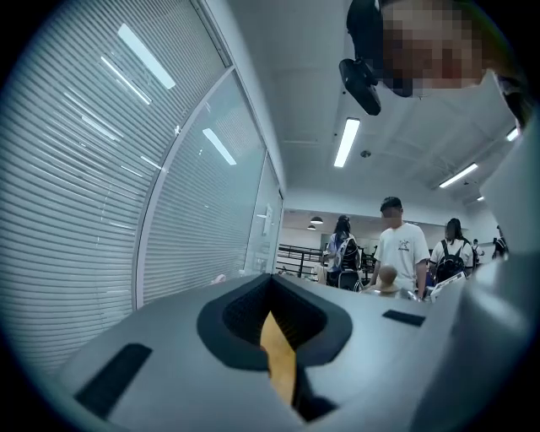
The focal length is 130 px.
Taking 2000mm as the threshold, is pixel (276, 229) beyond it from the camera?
Yes
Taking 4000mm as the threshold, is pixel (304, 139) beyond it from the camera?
No
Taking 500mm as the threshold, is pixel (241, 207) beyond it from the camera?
Yes
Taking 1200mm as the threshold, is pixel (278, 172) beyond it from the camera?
Yes
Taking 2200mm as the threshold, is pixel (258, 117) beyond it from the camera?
No
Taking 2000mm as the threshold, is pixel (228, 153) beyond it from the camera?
No
